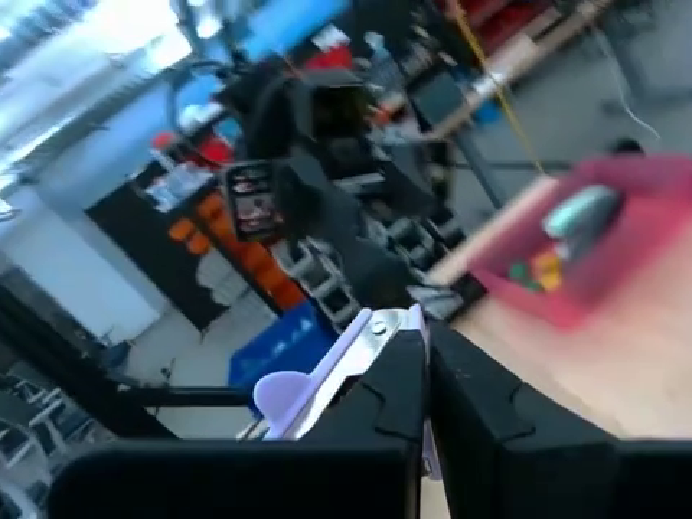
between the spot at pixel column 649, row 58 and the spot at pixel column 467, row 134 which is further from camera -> spot at pixel column 649, row 58
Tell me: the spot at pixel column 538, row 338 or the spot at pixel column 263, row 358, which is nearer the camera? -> spot at pixel column 538, row 338
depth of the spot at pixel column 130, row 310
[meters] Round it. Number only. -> 4.6
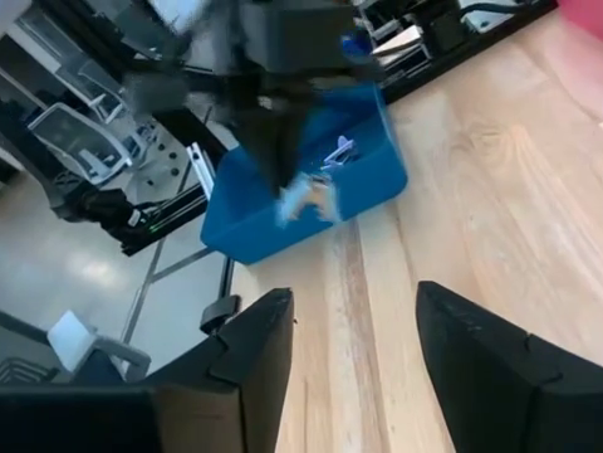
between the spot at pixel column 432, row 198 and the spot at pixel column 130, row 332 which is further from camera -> spot at pixel column 130, row 332
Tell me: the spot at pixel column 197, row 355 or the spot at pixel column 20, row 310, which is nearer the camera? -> spot at pixel column 197, row 355
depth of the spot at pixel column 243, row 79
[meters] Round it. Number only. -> 0.3
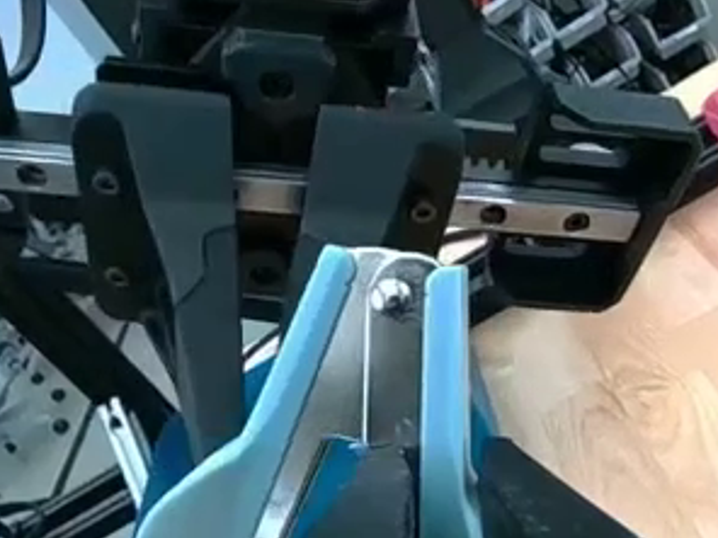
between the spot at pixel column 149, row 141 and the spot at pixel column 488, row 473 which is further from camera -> spot at pixel column 149, row 141
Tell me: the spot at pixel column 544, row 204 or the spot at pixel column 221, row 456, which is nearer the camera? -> spot at pixel column 221, row 456
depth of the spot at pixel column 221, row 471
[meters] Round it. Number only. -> 0.1
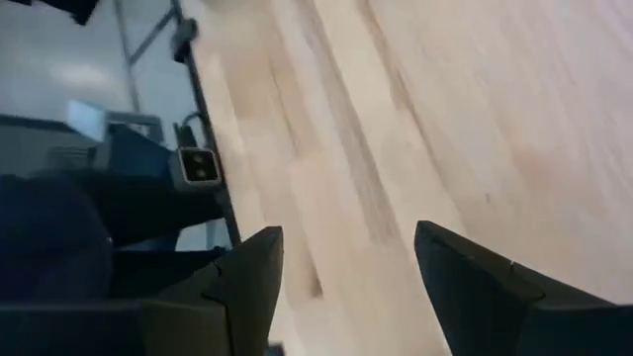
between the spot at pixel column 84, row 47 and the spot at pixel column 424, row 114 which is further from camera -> spot at pixel column 84, row 47
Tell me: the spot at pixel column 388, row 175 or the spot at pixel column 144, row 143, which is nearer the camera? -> spot at pixel column 388, row 175
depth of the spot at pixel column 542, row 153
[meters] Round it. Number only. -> 0.2
